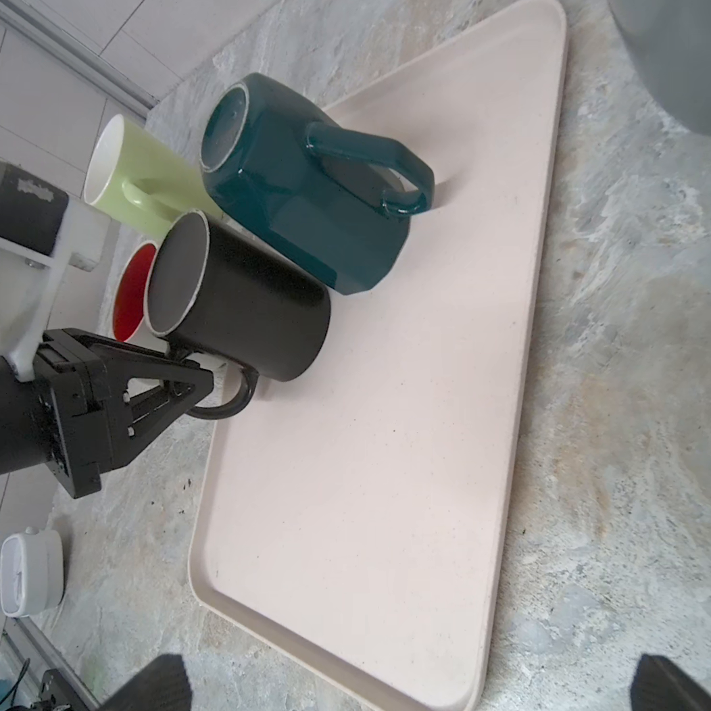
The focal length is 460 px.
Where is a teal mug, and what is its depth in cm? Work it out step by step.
Location: (301, 202)
Opposite edges: (268, 244), (340, 127)
Size in pixels = sqrt((340 - 268)**2 + (244 - 127)**2) = 137 px
Actual size ~ 7.5 cm
Depth = focal length * actual size / size in pixels = 460 * 7.5 / 137 = 25.2 cm
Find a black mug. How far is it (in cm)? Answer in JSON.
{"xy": [244, 309], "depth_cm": 29.6}
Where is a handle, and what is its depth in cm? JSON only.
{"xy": [247, 395], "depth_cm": 34.7}
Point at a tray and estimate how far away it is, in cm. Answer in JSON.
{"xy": [378, 513], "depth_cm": 28.2}
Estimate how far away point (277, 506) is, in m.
0.341
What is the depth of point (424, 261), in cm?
29.8
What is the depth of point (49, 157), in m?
0.678
